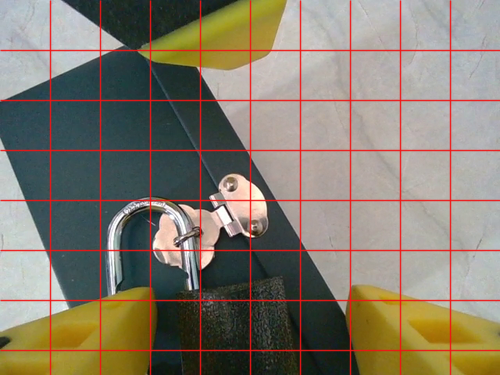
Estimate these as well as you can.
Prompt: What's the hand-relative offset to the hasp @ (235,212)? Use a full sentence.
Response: Using the gripper's own axes, the move from the fingertips to the hasp @ (235,212) is 0.5 centimetres to the left, 2.1 centimetres up and 1.9 centimetres forward.

